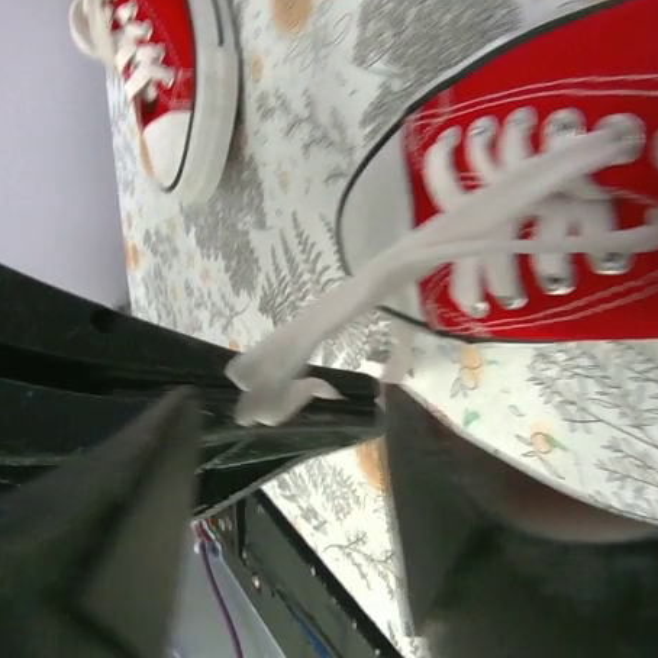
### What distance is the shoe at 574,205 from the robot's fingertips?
3.0 in.

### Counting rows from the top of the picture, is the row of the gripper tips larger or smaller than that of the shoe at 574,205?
Larger.

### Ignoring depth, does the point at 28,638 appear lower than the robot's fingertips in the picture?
Yes.

